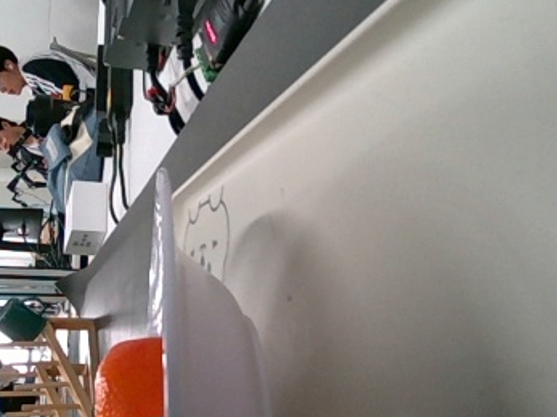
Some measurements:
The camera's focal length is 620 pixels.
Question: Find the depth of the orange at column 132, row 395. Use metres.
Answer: 0.21 m

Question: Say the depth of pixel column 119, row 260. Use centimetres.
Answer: 80 cm

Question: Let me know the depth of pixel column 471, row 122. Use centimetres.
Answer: 16 cm

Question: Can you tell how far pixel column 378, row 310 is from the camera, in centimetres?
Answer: 20 cm

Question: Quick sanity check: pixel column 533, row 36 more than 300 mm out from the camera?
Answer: No

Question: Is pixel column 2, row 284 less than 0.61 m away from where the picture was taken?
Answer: No

